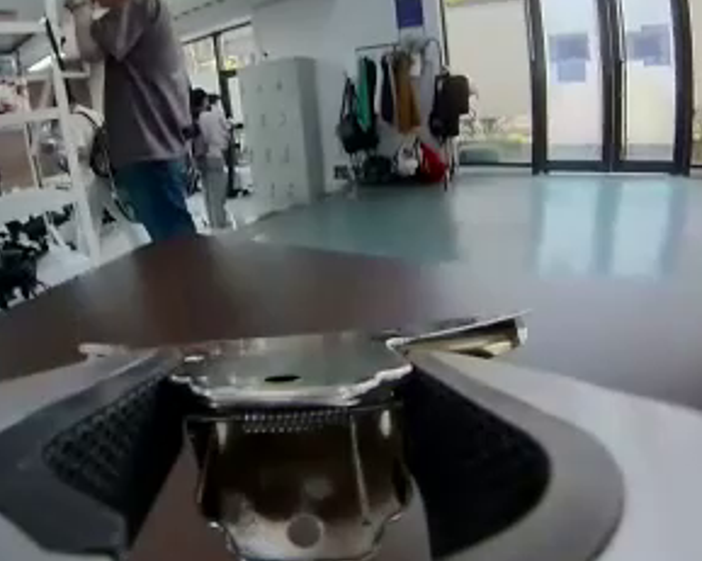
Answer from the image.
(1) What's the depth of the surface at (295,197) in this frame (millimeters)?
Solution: 4348 millimeters
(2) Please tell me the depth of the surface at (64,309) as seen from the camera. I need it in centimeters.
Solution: 51.4 centimeters
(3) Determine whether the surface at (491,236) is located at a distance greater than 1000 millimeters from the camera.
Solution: yep
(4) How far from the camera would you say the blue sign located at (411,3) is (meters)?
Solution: 3.139 meters
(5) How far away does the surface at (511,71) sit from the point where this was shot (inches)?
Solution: 134.7 inches
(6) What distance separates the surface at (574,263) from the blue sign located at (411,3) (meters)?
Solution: 3.027 meters
